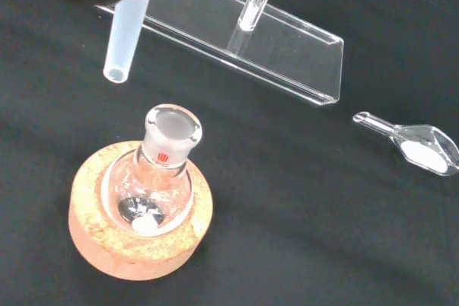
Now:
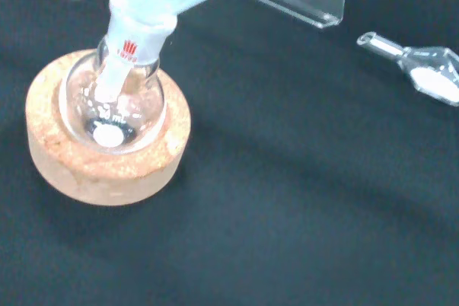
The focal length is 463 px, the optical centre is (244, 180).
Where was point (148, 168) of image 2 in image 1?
[178, 250]
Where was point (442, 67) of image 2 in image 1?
[429, 142]
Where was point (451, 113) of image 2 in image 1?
[438, 182]
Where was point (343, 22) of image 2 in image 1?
[340, 101]
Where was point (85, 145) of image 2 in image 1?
[124, 230]
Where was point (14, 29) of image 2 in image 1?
[53, 117]
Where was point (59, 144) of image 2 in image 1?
[102, 231]
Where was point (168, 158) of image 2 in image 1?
[194, 240]
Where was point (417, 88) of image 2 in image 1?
[407, 160]
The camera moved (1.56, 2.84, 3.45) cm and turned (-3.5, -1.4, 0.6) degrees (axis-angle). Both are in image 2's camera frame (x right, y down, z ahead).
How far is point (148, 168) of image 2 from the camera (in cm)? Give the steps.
Same point in image 1: (178, 250)
Lens distortion: small
Corrected for the turn = (178, 250) rotated by (3.5, 1.4, -0.6) degrees = (191, 222)
Shift in y = 222 - 168 = 54 px
Pixels from centre = 222 - 180 = 42 px
Depth = (focal length × move down - pixels from centre × move ahead) / shift = (463 × 2.84 - 42 × 3.45) / 54 = (1314.92 - 144.9) / 54 = 1170.02 / 54 = 21.7 cm
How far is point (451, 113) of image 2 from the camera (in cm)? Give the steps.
Same point in image 1: (438, 182)
Lens distortion: small
Corrected for the turn = (438, 182) rotated by (3.5, 1.4, -0.6) degrees = (452, 151)
Shift in y = 151 - 113 = 38 px
Pixels from centre = 151 - 180 = -29 px
Depth = (focal length × move down - pixels from centre × move ahead) / shift = (463 × 2.84 - (-29) × 3.45) / 38 = (1314.92 - (-100.05)) / 38 = 1414.97 / 38 = 37.2 cm
